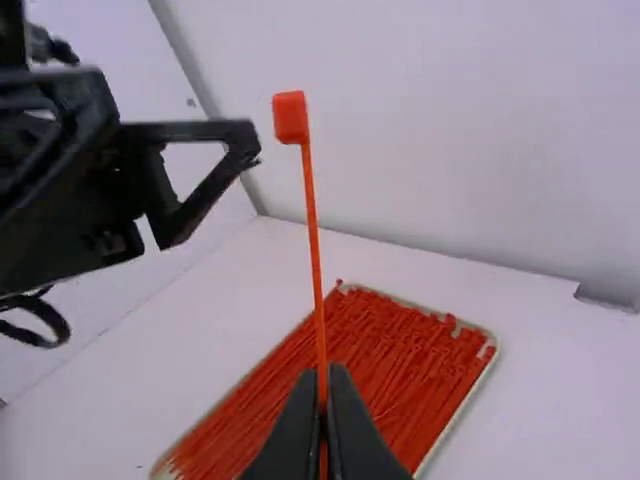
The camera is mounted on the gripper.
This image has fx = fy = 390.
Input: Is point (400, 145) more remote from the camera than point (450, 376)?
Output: Yes.
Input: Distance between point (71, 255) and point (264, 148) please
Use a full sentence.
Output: distance from point (71, 255) to point (264, 148) is roughly 28.1 inches
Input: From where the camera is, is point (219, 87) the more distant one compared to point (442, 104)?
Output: Yes.
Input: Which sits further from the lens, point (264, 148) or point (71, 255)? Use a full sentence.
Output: Between point (264, 148) and point (71, 255), the one that lies farther from the camera is point (264, 148).
